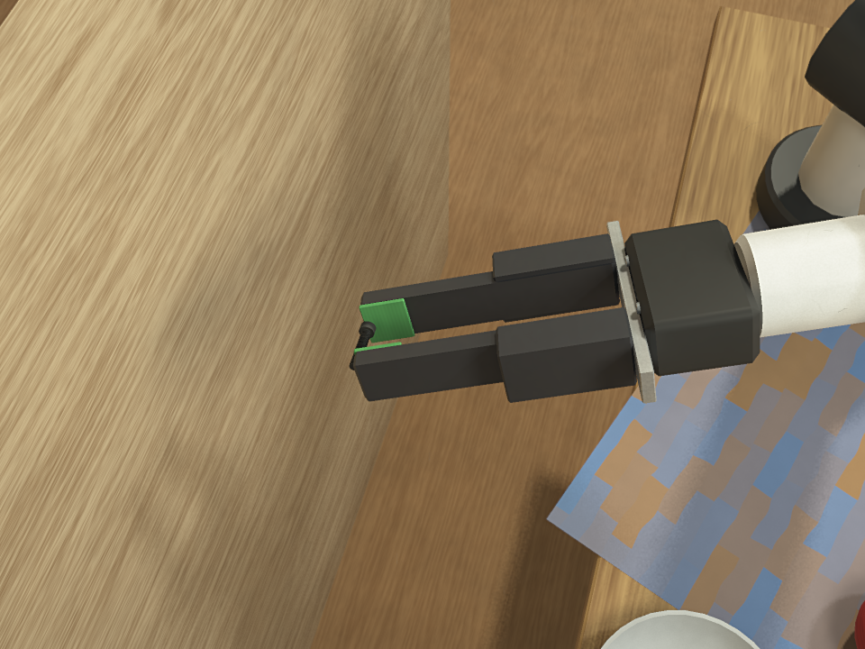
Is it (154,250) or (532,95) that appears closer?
(154,250)

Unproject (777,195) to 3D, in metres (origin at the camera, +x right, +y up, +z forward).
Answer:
(0.301, 0.113, 0.811)

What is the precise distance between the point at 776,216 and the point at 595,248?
0.443 meters

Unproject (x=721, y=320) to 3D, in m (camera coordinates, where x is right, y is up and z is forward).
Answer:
(0.120, 0.002, 0.385)

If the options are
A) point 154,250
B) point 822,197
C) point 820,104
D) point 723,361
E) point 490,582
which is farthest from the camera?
point 490,582

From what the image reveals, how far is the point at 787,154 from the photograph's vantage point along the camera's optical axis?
2.728ft

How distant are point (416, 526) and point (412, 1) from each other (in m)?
0.754

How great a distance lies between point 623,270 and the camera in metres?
0.429

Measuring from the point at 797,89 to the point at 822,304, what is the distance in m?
0.599

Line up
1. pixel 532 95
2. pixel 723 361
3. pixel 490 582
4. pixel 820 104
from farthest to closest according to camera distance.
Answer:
pixel 532 95
pixel 490 582
pixel 820 104
pixel 723 361

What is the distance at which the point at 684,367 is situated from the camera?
1.317 ft

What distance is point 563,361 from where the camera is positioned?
39.8cm

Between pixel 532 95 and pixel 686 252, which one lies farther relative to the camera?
pixel 532 95

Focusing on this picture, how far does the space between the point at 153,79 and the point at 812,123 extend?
66.4cm

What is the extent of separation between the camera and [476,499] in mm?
1373

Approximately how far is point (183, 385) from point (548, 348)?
0.303 meters

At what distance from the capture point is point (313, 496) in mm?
1056

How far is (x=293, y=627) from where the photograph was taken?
1.134 metres

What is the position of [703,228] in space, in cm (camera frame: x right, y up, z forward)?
(12.5, 4.4, 42.9)

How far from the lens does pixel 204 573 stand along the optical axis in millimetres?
751

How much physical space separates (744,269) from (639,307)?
5.0cm

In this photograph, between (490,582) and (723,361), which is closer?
(723,361)

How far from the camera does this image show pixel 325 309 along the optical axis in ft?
2.961
